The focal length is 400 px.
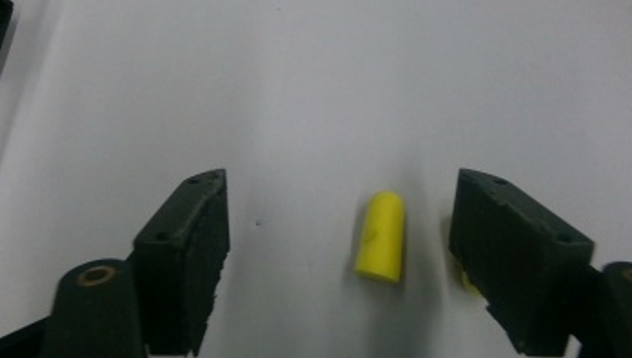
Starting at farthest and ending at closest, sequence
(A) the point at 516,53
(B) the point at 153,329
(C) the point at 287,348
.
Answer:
(A) the point at 516,53, (C) the point at 287,348, (B) the point at 153,329

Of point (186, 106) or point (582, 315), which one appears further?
point (186, 106)

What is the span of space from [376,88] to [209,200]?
0.08 meters

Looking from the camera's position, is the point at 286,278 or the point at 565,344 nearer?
the point at 565,344

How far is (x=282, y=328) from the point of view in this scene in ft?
0.37

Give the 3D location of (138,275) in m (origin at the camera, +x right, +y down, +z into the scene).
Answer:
(-0.030, 0.016, 0.066)

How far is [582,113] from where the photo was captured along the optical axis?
0.441 feet

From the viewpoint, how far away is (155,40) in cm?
13.5

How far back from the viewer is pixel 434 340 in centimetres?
11.4

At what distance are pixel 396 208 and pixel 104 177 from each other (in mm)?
91

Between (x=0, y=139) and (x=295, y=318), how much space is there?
110 mm

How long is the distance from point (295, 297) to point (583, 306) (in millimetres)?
71

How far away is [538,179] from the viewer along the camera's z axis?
0.13m

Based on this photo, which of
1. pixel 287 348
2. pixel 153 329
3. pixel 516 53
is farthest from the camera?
pixel 516 53

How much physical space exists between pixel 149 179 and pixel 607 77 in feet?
0.52

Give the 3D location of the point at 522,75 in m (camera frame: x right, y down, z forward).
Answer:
(0.072, -0.036, 0.137)

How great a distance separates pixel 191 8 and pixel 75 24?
41 mm

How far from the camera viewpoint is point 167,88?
0.428 feet

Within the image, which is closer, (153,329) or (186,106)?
(153,329)

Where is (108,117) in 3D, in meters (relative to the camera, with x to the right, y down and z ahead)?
(-0.068, -0.020, 0.127)

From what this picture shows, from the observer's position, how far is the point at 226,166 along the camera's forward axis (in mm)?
125

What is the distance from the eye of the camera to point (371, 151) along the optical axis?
5.04 inches

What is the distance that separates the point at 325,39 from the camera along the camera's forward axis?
138 millimetres
